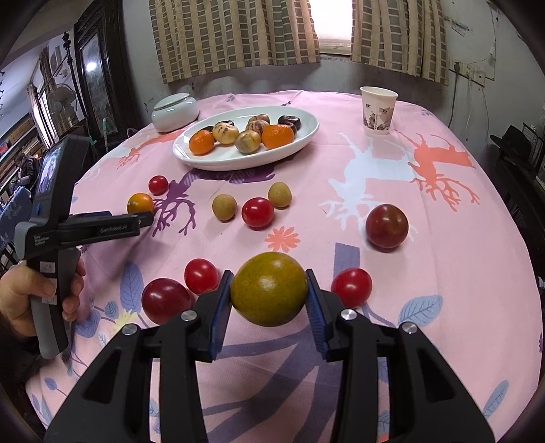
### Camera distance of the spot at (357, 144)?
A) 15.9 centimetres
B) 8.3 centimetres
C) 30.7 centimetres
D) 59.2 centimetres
C)

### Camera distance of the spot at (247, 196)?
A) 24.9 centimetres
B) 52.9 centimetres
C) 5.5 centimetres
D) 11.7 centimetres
A)

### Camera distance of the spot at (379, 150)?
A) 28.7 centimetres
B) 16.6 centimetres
A)

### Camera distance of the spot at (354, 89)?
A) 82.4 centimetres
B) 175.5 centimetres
A)

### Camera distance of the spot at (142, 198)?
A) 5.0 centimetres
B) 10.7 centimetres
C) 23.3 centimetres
C)

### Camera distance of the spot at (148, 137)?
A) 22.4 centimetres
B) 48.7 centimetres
B)

